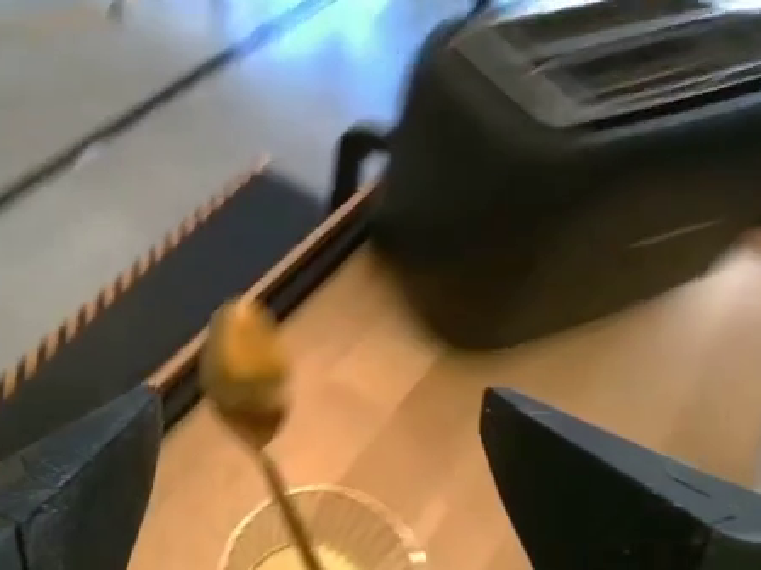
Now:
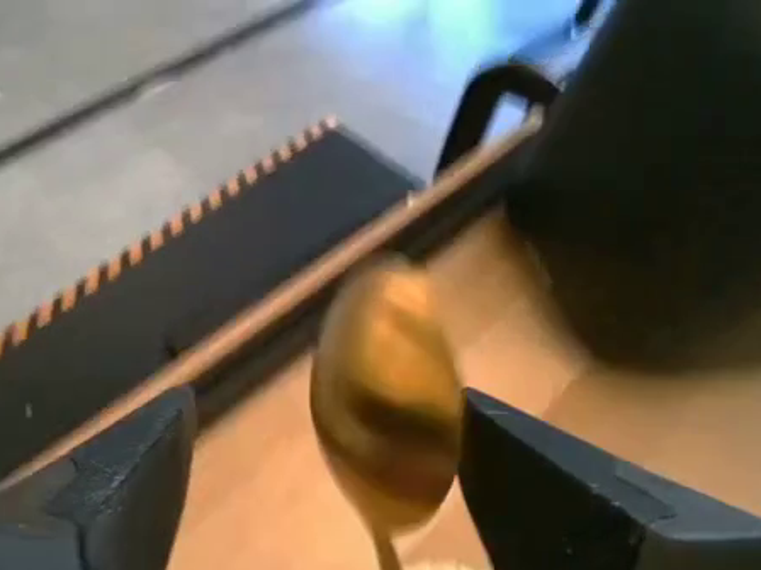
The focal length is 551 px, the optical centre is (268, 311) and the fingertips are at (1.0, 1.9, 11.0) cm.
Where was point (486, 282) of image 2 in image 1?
[366, 299]
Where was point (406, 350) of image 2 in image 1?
[249, 347]
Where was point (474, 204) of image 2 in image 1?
[345, 243]
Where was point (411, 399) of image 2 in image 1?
[255, 376]
